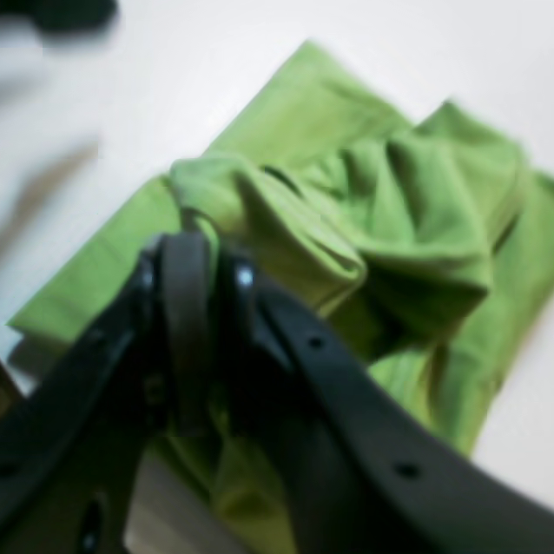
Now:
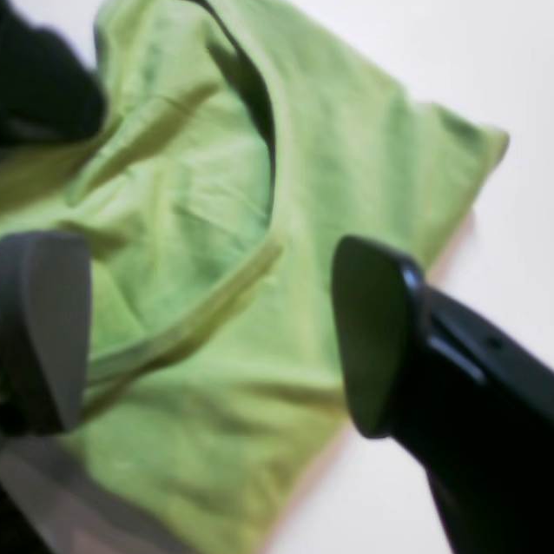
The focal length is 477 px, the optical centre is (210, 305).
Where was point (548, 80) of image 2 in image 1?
out of view
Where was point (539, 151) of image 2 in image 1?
out of view
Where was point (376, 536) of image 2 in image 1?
out of view
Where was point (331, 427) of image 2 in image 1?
hidden
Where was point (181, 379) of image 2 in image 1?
hidden
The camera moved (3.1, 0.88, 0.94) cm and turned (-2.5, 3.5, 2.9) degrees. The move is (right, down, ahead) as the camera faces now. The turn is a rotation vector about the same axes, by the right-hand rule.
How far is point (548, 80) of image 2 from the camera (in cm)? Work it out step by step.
In image 1: out of view, so can't triangulate
Depth by eye ≈ 26.8 cm
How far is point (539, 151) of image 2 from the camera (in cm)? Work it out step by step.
In image 1: out of view, so can't triangulate
Depth by eye ≈ 25.4 cm
